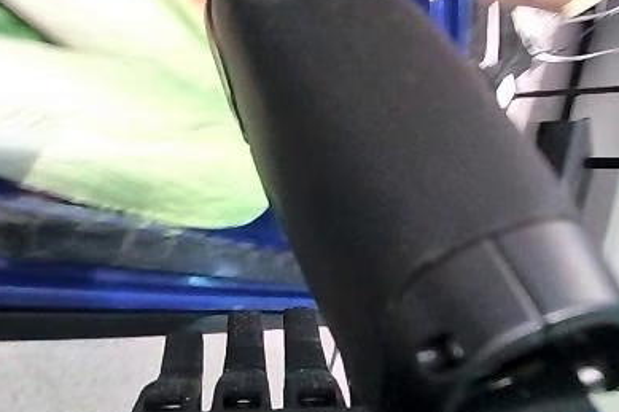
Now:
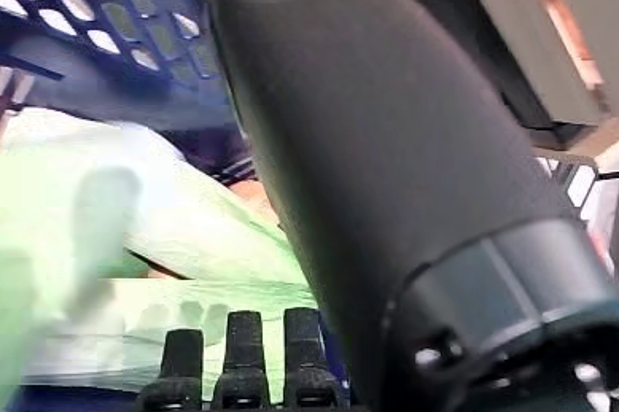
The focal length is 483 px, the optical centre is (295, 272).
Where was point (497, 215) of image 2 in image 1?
on the gripper
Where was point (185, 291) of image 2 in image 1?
[140, 88]
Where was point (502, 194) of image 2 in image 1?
on the gripper
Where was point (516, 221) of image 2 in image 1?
on the gripper
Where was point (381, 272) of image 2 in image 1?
on the gripper
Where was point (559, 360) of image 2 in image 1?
on the gripper
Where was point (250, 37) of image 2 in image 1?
on the gripper
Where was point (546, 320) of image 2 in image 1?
on the gripper
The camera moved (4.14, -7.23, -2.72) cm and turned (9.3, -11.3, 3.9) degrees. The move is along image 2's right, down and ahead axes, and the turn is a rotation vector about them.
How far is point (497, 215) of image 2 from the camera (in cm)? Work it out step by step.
Same point in image 1: it moves with the camera, so can't triangulate
Depth ~ 5.4 cm
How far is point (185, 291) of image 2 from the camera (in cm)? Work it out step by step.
Same point in image 1: (140, 88)
Lens distortion: small
Corrected for the turn = (140, 88) rotated by (-9.3, 11.3, -3.9) degrees = (236, 186)
Shift in y = 186 - 291 = -105 px
Pixels from centre = 186 - 272 = -86 px
Depth = (focal length * move down - pixels from centre * move ahead) / shift = (483 * (-7.23) - (-86) * (-2.72)) / (-105) = (-3492.09 - 233.92) / (-105) = -3726.01 / (-105) = 35.5 cm
